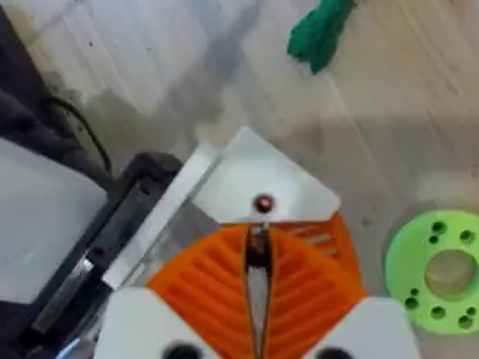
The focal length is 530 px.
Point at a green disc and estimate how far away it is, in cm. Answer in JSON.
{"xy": [463, 311], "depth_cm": 37.1}
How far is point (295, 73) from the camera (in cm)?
38.5
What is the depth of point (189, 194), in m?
0.219
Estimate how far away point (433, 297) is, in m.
0.372
